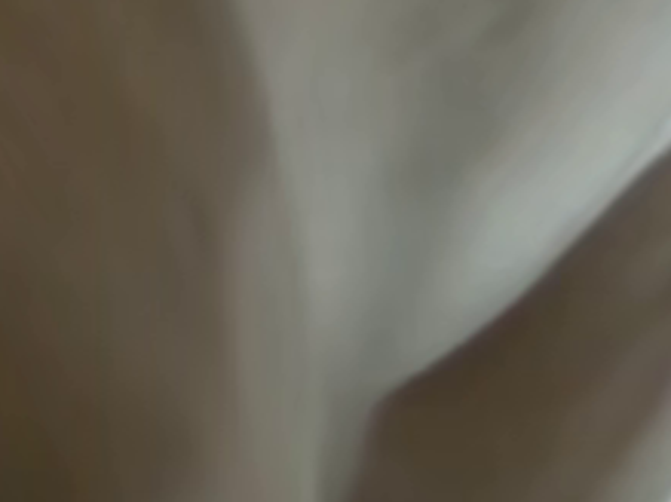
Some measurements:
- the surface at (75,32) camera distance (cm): 10.4
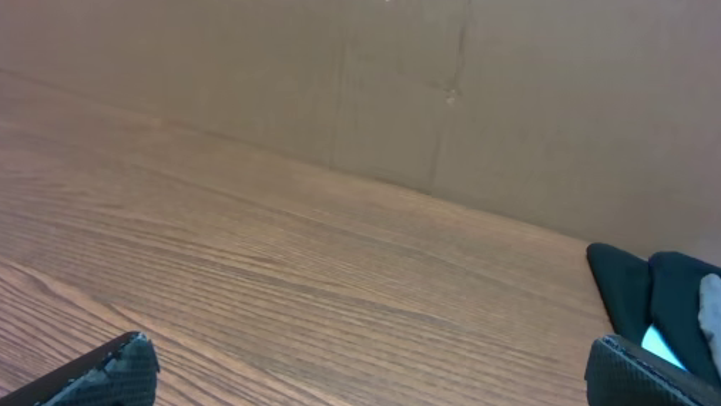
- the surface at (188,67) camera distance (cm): 70.0
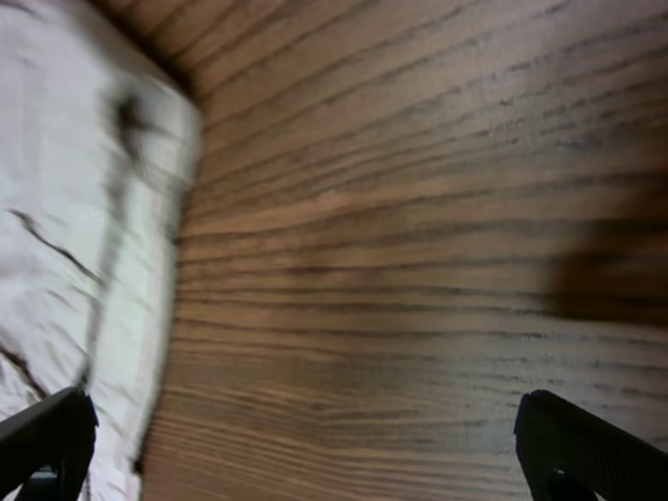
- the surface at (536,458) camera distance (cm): 9.1
